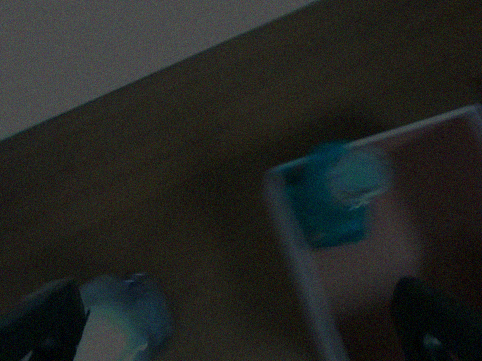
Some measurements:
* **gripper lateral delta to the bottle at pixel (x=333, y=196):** right 2.3 in
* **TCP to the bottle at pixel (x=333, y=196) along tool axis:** 4.5 in
